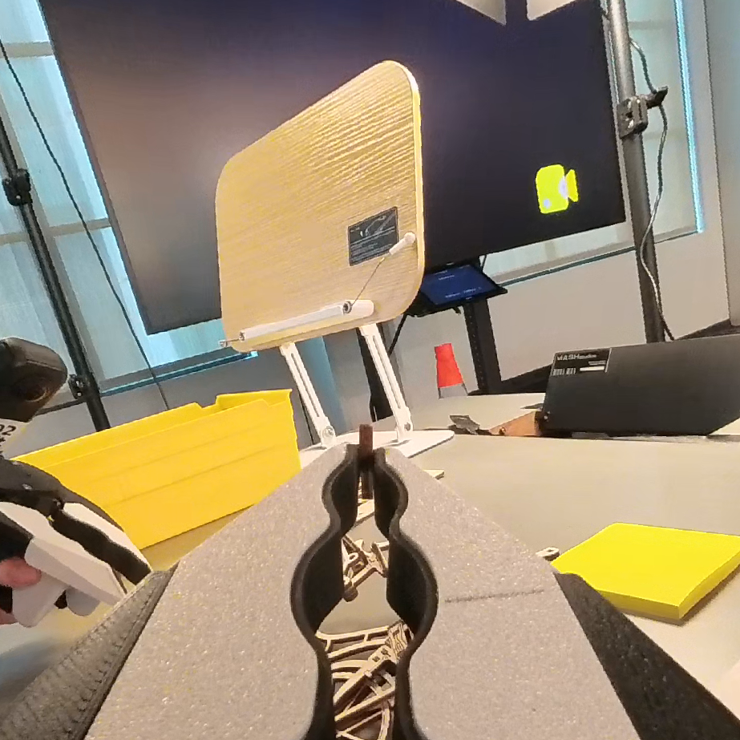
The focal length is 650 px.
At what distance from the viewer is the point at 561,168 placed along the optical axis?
7.443 feet

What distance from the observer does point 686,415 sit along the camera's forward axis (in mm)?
618

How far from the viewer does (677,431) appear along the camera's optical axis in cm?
62.2

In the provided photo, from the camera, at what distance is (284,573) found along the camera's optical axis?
9.1 centimetres

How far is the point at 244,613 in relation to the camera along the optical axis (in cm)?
8.3

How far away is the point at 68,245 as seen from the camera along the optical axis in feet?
9.691

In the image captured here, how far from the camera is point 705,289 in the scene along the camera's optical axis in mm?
5179

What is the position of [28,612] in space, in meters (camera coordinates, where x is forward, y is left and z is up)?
(0.352, 0.198, -0.144)

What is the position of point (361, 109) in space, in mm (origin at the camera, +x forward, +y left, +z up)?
(710, 7, 239)

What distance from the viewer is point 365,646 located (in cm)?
26.2

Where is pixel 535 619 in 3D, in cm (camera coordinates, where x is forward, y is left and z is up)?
(8.2, -2.3, -3.4)

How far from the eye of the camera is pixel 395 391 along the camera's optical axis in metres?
0.743
